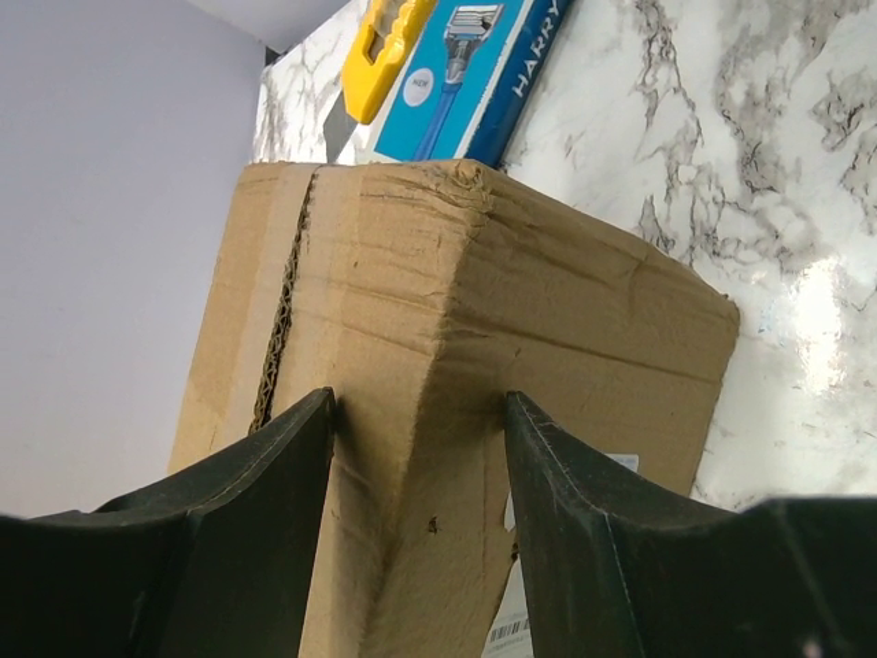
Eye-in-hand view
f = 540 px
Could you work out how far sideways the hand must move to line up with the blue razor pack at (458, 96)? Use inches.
right by 0.7 inches
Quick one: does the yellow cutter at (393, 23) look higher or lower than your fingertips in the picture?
higher
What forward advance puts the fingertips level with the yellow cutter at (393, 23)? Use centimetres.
9.1 centimetres
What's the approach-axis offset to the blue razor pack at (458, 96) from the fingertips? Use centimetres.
27.4 centimetres
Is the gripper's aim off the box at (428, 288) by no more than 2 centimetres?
no
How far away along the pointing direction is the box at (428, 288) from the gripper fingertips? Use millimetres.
7 millimetres
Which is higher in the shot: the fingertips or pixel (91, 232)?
pixel (91, 232)
